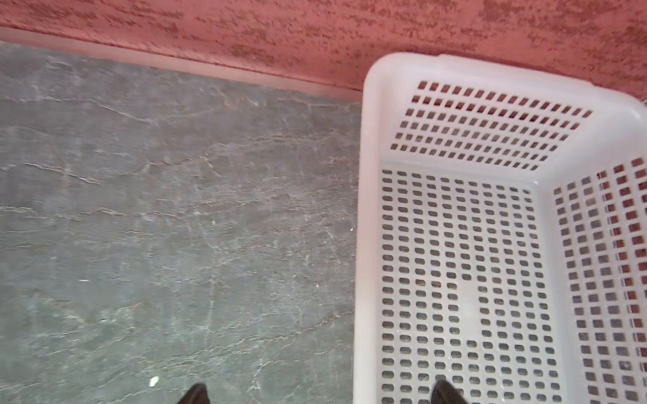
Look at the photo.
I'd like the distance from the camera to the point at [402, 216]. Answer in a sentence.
From where the picture was taken, the point at [402, 216] is about 0.340 meters away.

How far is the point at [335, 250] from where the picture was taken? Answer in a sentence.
The distance from the camera to the point at [335, 250] is 0.325 meters.

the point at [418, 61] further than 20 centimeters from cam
Yes.

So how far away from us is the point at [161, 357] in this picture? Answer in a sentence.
From where the picture was taken, the point at [161, 357] is about 0.269 meters away.

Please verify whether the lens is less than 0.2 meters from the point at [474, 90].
No.

